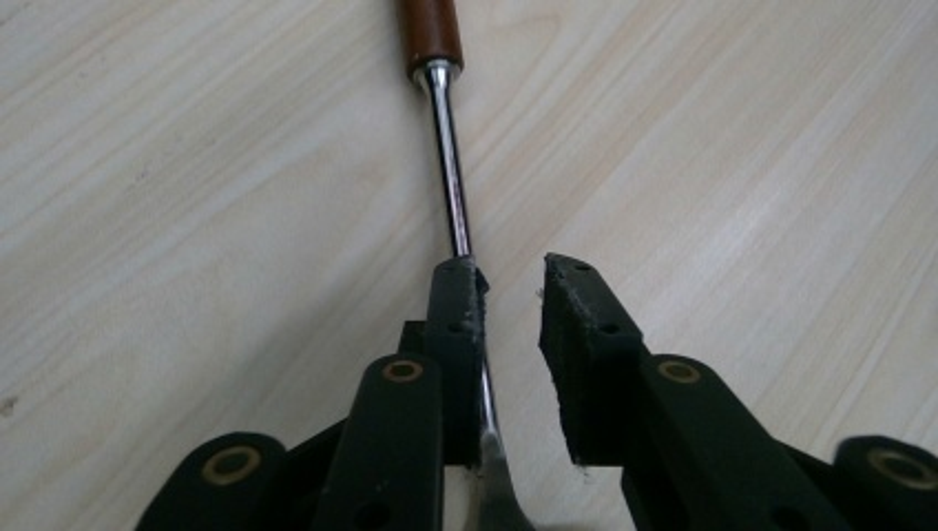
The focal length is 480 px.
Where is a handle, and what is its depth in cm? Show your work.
Location: (428, 23)
Edge pixels: (404, 40), (456, 32)
Size in the image = √((456 − 404)² + (40 − 32)²) = 53 px
Physical size ≈ 1.5 cm
Depth = focal length × physical size / size in the image = 480 × 1.5 / 53 = 13.6 cm
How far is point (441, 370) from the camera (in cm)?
7.2
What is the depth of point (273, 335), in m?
0.13
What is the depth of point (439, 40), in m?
0.14
